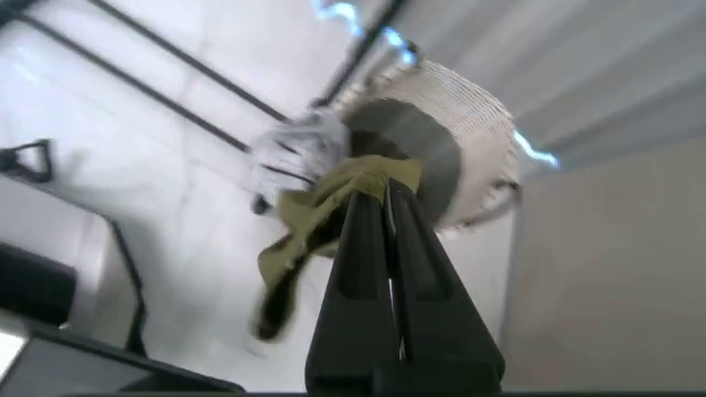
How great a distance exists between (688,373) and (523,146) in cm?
91.0

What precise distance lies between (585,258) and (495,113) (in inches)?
23.91

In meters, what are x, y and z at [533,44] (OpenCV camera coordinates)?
(0.561, -0.465, 1.070)

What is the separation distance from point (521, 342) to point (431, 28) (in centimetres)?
104.4

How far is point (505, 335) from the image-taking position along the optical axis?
1.134 m

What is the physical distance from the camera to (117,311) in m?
0.561

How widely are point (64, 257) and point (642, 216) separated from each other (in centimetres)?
134.2

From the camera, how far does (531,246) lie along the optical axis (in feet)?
4.013

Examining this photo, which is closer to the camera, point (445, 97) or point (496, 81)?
point (445, 97)

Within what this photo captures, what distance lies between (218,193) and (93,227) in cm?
35.9

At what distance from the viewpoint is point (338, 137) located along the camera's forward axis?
523mm

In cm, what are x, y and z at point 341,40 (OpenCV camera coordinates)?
(-2.5, -53.8, 121.4)

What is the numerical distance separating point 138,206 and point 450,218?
708mm

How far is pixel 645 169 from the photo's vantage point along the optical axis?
1047mm

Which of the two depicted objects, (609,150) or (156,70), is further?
(609,150)

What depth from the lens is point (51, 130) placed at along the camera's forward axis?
0.793 metres

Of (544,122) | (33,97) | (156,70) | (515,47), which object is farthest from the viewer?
(544,122)

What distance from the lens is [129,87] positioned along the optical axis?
88.8 centimetres

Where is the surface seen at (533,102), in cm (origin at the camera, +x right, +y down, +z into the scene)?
(64.3, -33.3, 123.0)

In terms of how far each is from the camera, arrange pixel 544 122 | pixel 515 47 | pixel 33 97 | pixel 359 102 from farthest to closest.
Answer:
pixel 544 122
pixel 515 47
pixel 33 97
pixel 359 102

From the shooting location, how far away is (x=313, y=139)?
531mm

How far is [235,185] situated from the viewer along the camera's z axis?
36.80 inches

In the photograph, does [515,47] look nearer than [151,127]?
No
